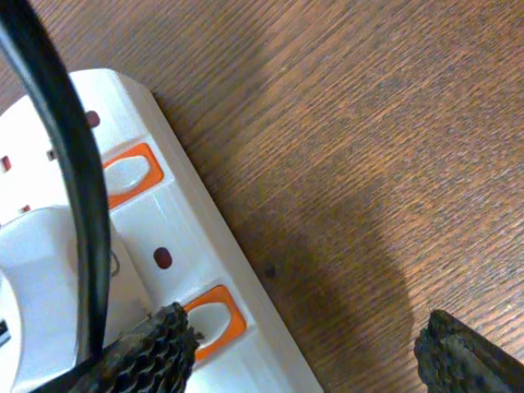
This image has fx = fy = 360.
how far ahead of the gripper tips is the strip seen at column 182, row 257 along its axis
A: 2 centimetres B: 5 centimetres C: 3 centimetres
A
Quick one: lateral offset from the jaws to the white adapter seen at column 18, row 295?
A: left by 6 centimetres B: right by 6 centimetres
A
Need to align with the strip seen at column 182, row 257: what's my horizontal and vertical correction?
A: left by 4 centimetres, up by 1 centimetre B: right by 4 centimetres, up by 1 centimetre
A
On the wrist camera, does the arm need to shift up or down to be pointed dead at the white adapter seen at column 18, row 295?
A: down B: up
B
